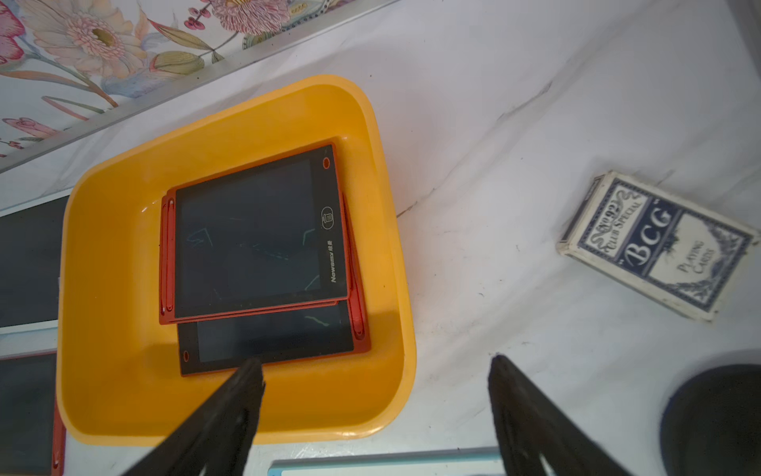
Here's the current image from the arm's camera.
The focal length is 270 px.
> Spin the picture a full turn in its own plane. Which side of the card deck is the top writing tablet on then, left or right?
Left
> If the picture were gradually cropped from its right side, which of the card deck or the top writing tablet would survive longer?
The top writing tablet
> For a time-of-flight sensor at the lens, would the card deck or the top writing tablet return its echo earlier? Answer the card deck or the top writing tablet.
The card deck
